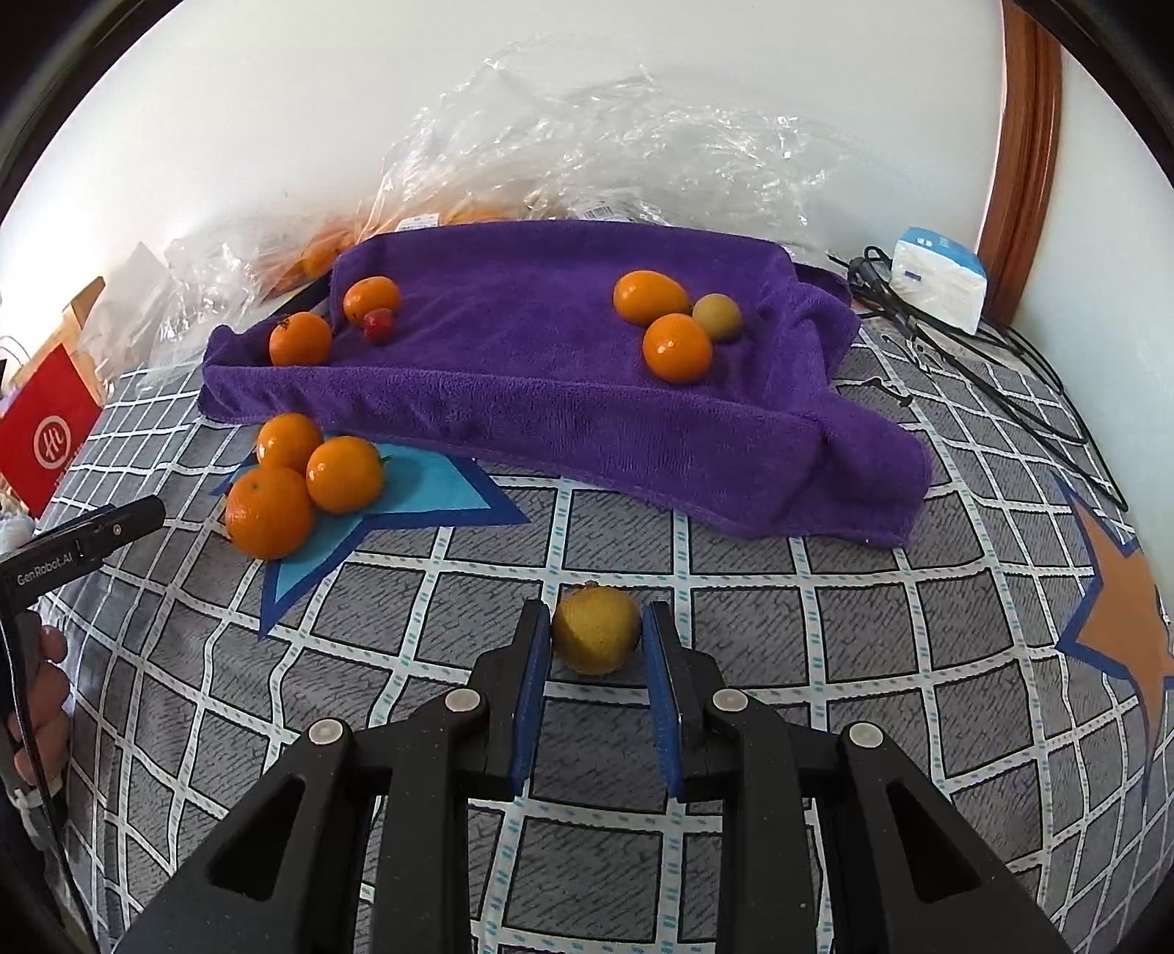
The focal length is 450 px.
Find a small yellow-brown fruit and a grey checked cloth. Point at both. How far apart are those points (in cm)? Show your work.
Small yellow-brown fruit: at (595, 633), depth ≈ 11.3 cm
Grey checked cloth: at (844, 661), depth ≈ 12.0 cm
Gap in the image plane ≈ 8.0 cm
Depth gap = 12.0 - 11.3 = 0.7 cm
Total distance = √(gap in the image plane² + depth gap²) = √(8.0² + 0.7²) = 8.0 cm
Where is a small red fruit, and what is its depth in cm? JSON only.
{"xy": [378, 323], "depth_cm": 23.1}
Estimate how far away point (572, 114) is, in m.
0.30
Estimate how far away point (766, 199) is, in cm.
31.5
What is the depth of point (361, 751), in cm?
6.5
